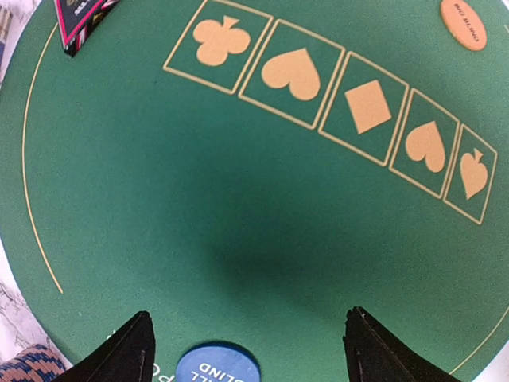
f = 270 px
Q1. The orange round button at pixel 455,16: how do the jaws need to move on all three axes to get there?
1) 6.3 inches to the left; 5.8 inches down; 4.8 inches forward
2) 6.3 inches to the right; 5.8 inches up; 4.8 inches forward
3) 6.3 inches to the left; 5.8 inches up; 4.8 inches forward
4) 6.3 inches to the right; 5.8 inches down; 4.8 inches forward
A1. 2

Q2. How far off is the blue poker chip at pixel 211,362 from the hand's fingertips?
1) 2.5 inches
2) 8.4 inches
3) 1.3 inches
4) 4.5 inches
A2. 1

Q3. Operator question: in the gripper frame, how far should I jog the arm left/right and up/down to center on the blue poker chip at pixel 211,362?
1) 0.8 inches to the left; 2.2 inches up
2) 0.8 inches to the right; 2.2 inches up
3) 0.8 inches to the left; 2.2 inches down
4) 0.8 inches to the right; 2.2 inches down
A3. 3

